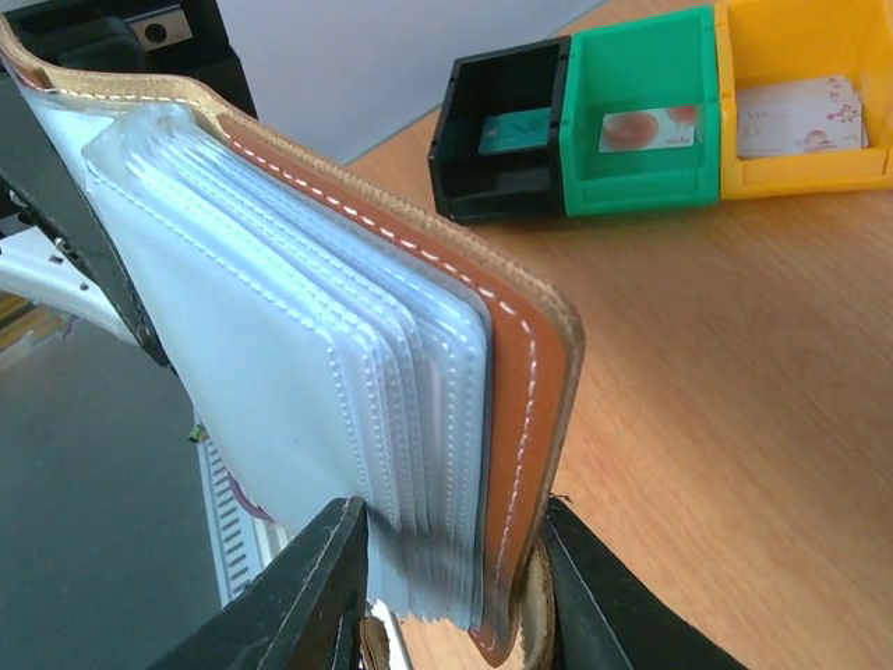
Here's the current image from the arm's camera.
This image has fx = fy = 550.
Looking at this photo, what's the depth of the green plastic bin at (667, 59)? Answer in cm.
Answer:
50.4 centimetres
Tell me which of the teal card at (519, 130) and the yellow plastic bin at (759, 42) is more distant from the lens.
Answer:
The teal card
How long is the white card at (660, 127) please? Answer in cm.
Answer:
8.4 centimetres
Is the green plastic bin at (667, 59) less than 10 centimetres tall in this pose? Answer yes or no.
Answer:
Yes
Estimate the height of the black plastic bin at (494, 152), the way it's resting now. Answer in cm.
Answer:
7.8 centimetres
